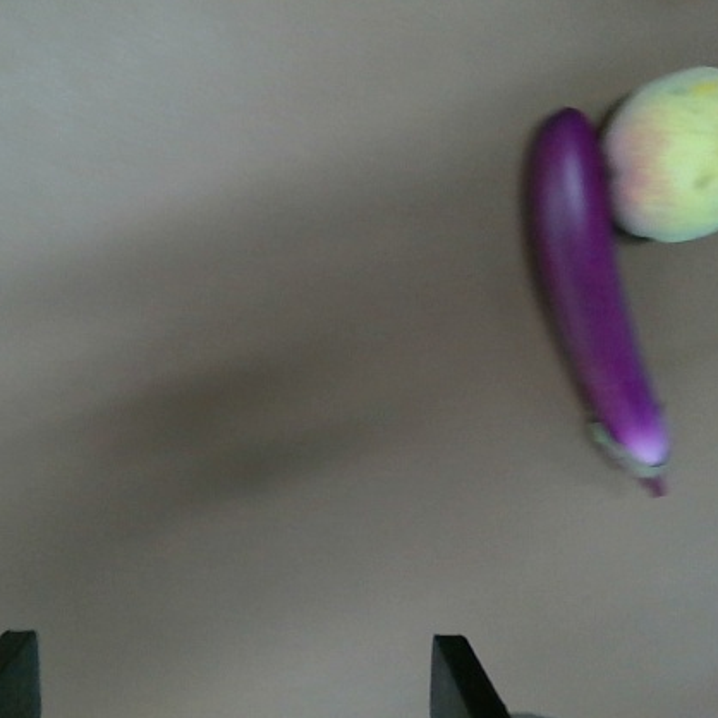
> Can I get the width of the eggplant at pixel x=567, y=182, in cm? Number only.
3.7
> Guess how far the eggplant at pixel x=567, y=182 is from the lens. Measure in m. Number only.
0.332
